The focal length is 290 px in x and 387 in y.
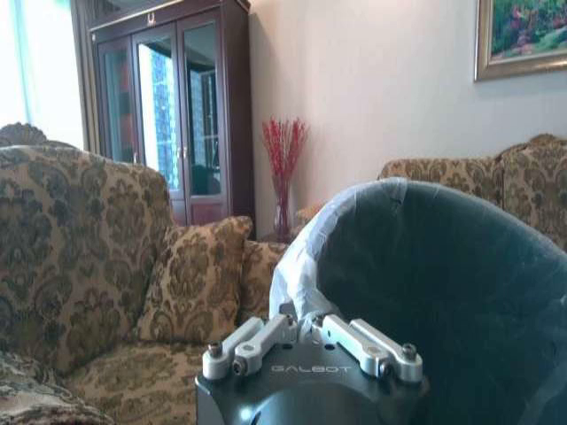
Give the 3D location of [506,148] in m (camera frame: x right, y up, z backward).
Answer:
(1.517, 0.339, -1.988)

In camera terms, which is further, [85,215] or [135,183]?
[135,183]

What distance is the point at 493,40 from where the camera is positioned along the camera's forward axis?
1.973m

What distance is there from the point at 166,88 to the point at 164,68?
0.134 meters

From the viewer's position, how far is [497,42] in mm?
1969

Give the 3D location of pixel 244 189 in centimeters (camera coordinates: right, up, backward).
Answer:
(-38.2, 15.7, -252.5)

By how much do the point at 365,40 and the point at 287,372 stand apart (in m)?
2.480

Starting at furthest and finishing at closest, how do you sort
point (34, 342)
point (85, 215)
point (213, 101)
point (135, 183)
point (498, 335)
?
1. point (213, 101)
2. point (135, 183)
3. point (85, 215)
4. point (34, 342)
5. point (498, 335)

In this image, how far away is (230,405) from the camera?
120mm

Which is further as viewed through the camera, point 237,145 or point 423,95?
point 237,145

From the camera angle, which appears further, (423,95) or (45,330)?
(423,95)

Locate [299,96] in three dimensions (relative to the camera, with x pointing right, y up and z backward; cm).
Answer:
(10.6, 76.7, -250.4)

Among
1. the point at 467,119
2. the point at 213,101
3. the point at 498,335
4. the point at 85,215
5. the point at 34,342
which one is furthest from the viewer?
the point at 213,101

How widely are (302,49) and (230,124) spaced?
0.792 metres

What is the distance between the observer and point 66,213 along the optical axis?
95.2 cm

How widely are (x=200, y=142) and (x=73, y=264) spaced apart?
5.314 ft

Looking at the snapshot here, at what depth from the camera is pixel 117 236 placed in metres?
1.099

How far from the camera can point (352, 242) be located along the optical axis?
0.778 ft

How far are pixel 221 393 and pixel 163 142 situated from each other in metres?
2.751

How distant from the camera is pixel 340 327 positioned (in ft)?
0.492

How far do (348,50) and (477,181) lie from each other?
1.208 metres

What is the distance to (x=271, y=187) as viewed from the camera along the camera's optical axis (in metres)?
2.647

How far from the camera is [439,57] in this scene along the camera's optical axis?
2106mm
